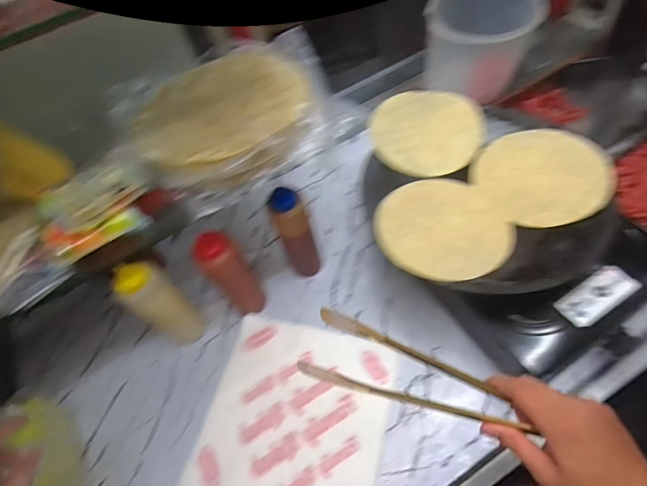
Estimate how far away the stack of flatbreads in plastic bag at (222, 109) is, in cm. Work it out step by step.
Endpoints: (137, 161), (312, 81)
Actual size ≈ 24.3 cm
Apparent size = √((312 − 137)² + (161 − 81)²) = 192 px
Focal length ≈ 380 px
Distance from the camera = focal length × actual size / apparent size = 380 × 24.3 / 192 = 48.1 cm
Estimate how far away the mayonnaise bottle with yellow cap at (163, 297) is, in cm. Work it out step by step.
Endpoints: (114, 269), (204, 331)
Actual size ≈ 16.3 cm
Apparent size = √((204 − 114)² + (331 − 269)²) = 109 px
Distance from the camera = focal length × actual size / apparent size = 380 × 16.3 / 109 = 56.8 cm
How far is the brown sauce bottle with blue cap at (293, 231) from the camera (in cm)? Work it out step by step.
Endpoints: (277, 187), (312, 276)
Actual size ≈ 15.2 cm
Apparent size = √((312 − 277)² + (276 − 187)²) = 96 px
Distance from the camera = focal length × actual size / apparent size = 380 × 15.2 / 96 = 60.2 cm
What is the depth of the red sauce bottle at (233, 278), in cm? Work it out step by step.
Endpoints: (202, 233), (259, 312)
Actual size ≈ 14.8 cm
Apparent size = √((259 − 202)² + (312 − 233)²) = 97 px
Distance from the camera = focal length × actual size / apparent size = 380 × 14.8 / 97 = 58.0 cm
